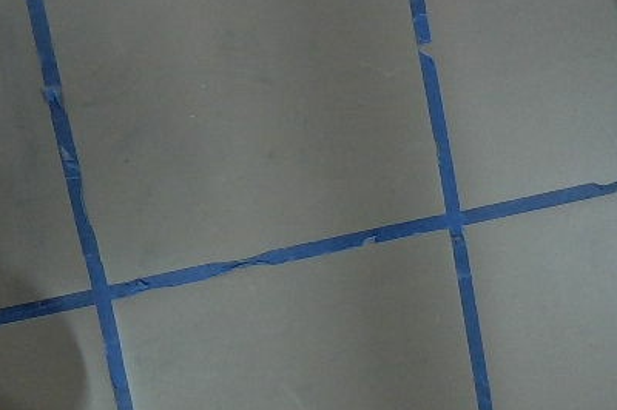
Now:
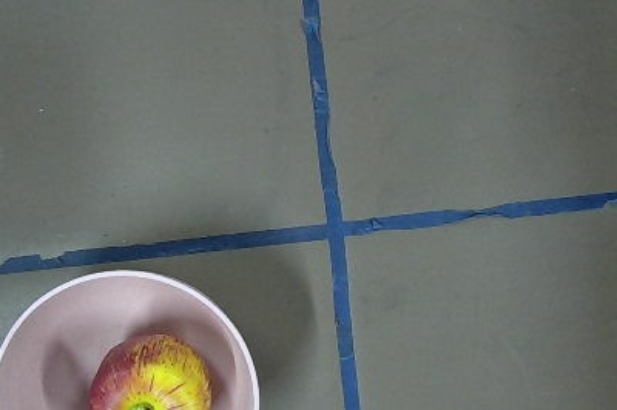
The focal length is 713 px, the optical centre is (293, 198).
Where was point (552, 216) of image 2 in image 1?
[315, 258]
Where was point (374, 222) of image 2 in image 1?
[139, 283]
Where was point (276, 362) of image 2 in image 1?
out of view
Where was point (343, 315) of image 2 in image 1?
[119, 378]
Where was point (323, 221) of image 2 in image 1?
[87, 287]
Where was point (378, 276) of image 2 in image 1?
[150, 336]
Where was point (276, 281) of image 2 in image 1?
[47, 352]
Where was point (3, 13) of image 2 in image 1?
out of view
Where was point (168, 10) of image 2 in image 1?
out of view
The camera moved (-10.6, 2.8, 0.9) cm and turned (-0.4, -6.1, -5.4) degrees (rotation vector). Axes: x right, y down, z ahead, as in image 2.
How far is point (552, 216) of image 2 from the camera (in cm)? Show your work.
Same point in image 1: (315, 258)
Lens distortion: small
Without the rotation = (315, 258) rotated by (0.4, 6.1, 5.4) degrees = (386, 259)
Shift in x = 386 - 552 = -166 px
Pixels from centre = 386 - 293 = 93 px
Depth = (focal length * move right - pixels from centre * move ahead) / shift = (713 * (-10.6) - 93 * 0.9) / (-166) = (-7557.8 - 83.7) / (-166) = -7641.5 / (-166) = 46.0 cm
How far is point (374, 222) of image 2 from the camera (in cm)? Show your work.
Same point in image 1: (139, 283)
Lens distortion: small
Without the rotation = (139, 283) rotated by (0.4, 6.1, 5.4) degrees = (210, 265)
Shift in x = 210 - 374 = -164 px
Pixels from centre = 210 - 293 = -83 px
Depth = (focal length * move right - pixels from centre * move ahead) / shift = (713 * (-10.6) - (-83) * 0.9) / (-164) = (-7557.8 - (-74.7)) / (-164) = -7483.1 / (-164) = 45.6 cm
